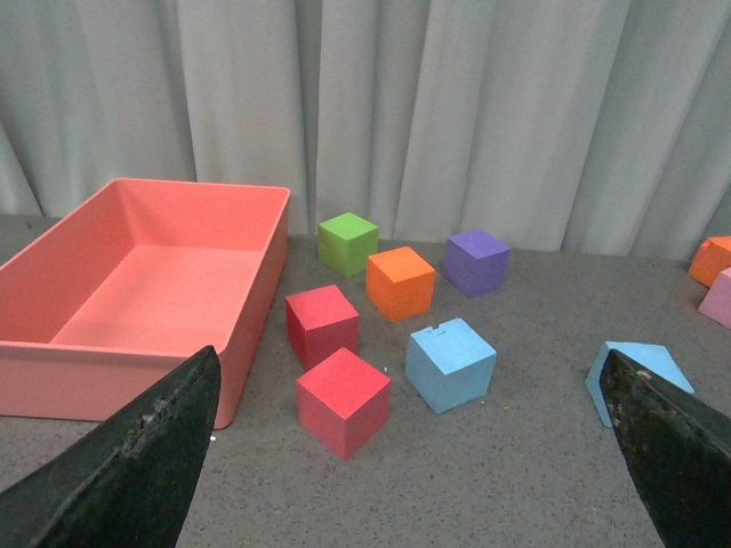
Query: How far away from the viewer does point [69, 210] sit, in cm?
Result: approximately 74.6 cm
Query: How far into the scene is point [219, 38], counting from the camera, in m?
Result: approximately 0.579 m
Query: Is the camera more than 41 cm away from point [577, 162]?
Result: yes
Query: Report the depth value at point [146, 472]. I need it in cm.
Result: approximately 7.2 cm
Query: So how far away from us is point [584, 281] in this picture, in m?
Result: approximately 0.661 m
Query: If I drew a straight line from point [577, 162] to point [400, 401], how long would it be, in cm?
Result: approximately 43.8 cm
